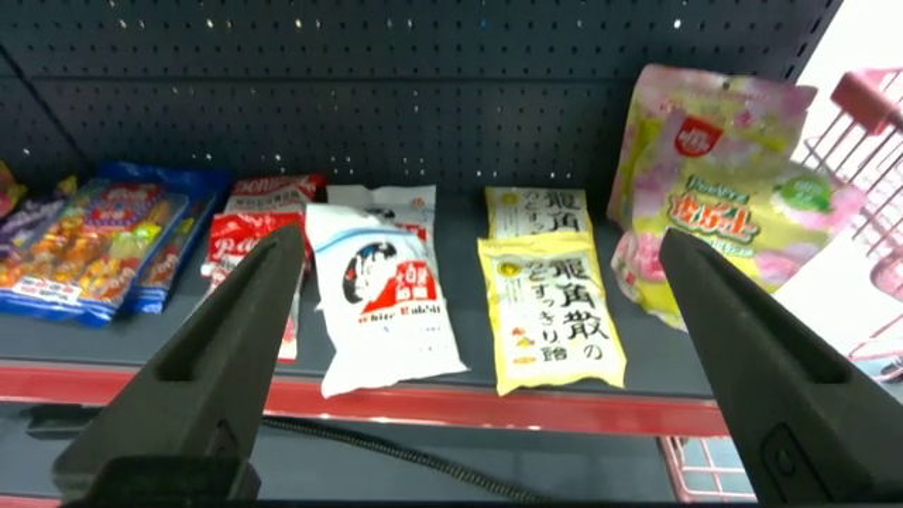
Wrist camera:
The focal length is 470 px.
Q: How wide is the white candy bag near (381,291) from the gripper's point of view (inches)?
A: 4.1 in or so.
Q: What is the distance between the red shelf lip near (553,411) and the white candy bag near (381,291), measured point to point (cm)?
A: Close to 17.2 cm.
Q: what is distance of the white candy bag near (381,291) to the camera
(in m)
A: Somewhere near 0.394 m.
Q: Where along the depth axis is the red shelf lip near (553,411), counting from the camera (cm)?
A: I'd say 37.4 cm.
